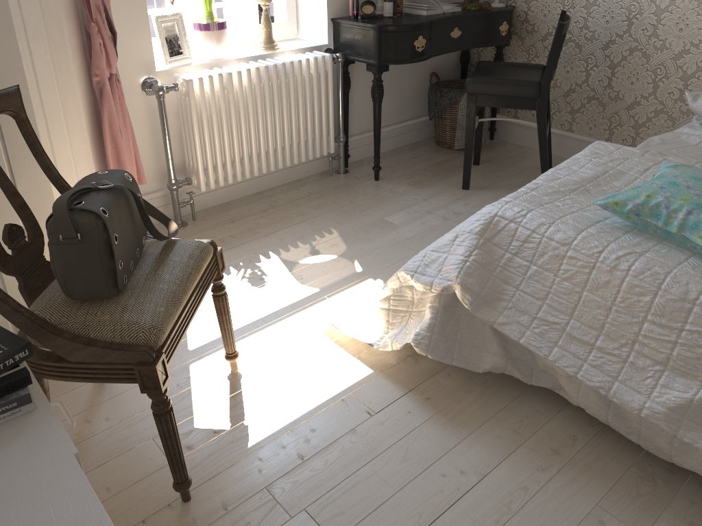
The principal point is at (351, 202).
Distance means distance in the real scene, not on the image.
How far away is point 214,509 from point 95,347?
1.63ft

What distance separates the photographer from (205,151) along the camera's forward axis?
8.89 ft

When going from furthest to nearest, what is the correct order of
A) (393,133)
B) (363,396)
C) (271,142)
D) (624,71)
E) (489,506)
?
(393,133), (624,71), (271,142), (363,396), (489,506)

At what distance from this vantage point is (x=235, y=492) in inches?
57.9

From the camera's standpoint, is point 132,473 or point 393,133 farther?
point 393,133

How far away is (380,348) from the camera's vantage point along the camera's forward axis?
1855 mm

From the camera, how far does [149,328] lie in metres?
1.30

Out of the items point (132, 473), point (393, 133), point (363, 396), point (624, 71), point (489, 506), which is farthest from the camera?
point (393, 133)

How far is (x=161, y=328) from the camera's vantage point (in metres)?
1.32

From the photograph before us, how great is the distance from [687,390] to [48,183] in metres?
1.79

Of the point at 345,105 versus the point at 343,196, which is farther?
the point at 345,105

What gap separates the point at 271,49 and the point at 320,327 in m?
1.51

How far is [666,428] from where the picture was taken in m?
1.36

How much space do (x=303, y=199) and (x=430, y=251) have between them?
1322mm

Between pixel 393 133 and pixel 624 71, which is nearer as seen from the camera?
pixel 624 71

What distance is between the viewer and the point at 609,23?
315 cm

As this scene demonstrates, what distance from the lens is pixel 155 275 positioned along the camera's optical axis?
1470mm

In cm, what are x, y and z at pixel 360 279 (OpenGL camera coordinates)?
(4, -30, -235)

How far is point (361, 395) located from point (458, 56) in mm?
2681

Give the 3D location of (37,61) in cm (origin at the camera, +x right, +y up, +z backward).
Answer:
(-90, 40, -174)

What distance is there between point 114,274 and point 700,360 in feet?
4.34

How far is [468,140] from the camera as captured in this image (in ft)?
9.93

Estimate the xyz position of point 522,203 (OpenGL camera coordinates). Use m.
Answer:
(0.50, 0.00, -1.78)
